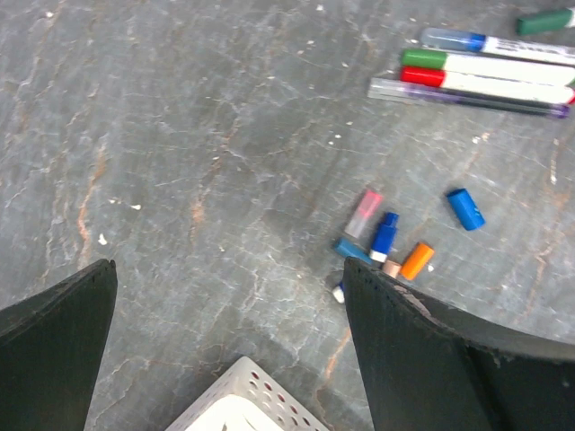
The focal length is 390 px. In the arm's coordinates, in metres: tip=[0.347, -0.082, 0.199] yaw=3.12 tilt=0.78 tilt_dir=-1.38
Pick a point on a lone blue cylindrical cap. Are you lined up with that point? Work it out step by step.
Lone blue cylindrical cap: at (465, 209)
Spot straight below the gripper: (275, 211)
Offset right in the picture ≈ 0.145 m
Offset up in the picture ≈ 0.005 m
Picture right, in the arm's axes = (cos(yaw), sin(yaw)) = (cos(3.12), sin(3.12)) = (-1.000, 0.022)
Picture up, in the arm's axes = (-sin(yaw), cos(yaw)) = (-0.022, -1.000)
Move = offset right · picture right + offset up · picture up = 0.145 · (-1.000, 0.022) + 0.005 · (-0.022, -1.000) = (-0.145, -0.002) m
New position = tip + move = (0.347, -0.082) + (-0.145, -0.002) = (0.202, -0.084) m
Length of the move = √((-0.145)² + (-0.002)²) = 0.145 m
Lined up (within 0.02 m)? 0.145 ≥ 0.02, so no
